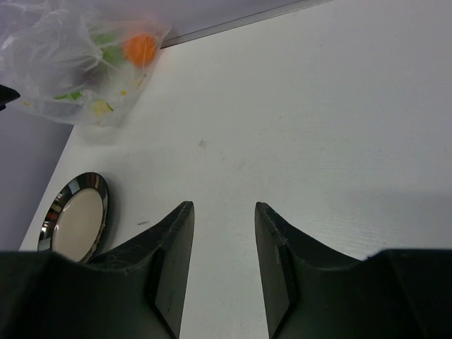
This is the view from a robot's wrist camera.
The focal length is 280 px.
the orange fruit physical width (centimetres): 7.7
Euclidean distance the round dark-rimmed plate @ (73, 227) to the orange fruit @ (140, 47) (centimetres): 42.1
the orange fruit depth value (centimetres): 63.7
